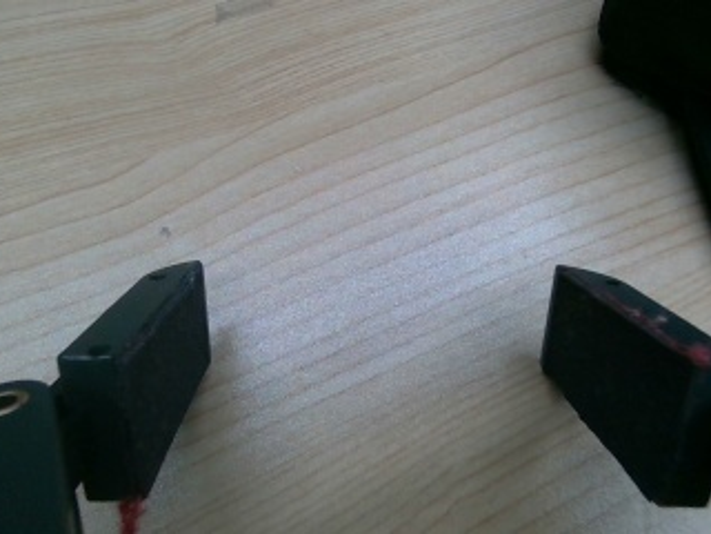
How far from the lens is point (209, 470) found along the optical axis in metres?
0.096

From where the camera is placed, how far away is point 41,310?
0.109 metres

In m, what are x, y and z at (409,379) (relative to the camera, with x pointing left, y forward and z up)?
(-0.012, 0.107, -0.025)

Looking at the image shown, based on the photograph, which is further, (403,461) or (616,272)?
(616,272)

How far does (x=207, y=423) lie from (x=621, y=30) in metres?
0.158

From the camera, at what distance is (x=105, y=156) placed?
0.130 metres

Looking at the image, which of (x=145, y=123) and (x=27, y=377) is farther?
(x=145, y=123)

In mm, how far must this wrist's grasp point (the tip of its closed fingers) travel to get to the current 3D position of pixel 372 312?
4

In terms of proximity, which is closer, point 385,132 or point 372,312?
point 372,312

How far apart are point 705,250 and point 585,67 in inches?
2.68

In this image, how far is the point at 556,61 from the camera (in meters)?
0.157

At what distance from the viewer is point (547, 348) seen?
105mm

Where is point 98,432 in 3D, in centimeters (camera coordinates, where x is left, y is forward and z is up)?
(3.4, 6.1, -2.2)

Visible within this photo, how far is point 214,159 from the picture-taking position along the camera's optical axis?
13.2 centimetres

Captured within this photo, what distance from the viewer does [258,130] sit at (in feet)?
0.452

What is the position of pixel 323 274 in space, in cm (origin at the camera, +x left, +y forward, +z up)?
(0.8, 11.8, -0.2)

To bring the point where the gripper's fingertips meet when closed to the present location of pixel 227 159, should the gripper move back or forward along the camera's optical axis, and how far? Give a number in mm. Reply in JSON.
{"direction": "forward", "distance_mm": 19}

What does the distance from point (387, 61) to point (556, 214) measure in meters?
0.071

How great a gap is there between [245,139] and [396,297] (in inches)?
2.49

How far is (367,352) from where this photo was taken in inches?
4.31

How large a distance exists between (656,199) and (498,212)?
0.043 meters

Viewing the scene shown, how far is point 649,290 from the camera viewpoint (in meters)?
0.120

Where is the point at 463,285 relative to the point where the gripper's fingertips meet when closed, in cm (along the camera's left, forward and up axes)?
(-2.2, 0.6, 0.2)

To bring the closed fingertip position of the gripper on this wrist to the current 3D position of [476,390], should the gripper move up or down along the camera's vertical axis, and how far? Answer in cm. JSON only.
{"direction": "down", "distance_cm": 2.1}
